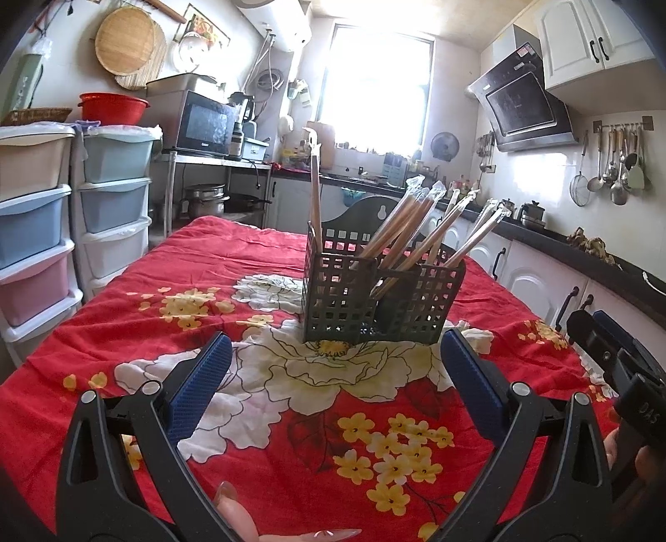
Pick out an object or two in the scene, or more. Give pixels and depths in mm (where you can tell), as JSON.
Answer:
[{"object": "dark green lattice utensil basket", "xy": [375, 300], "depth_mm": 262}, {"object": "black counter", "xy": [583, 254]}, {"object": "red basin", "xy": [113, 106]}, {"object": "red flowered tablecloth", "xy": [208, 267], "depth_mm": 384}]

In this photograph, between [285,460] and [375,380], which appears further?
[375,380]

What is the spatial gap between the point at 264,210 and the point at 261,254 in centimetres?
151.5

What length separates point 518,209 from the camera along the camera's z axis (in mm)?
1394

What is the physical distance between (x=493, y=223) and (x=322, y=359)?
0.748ft

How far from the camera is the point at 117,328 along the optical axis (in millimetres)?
198

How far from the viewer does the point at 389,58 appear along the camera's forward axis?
6.723 feet

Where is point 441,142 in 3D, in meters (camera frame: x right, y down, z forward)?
(1.070, -1.206, 2.148)

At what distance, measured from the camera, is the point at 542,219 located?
3.646 feet

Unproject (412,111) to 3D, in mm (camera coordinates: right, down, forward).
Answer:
(821, -1585, 2196)

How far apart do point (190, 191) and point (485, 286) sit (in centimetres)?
135.1

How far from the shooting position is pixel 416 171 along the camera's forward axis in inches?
87.31

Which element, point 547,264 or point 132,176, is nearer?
point 547,264

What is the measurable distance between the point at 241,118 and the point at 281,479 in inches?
64.06

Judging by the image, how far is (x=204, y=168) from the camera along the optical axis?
5.127 ft

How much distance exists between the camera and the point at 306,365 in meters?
0.23

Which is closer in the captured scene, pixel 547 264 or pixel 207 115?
pixel 547 264

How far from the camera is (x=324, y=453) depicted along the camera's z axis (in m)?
0.14
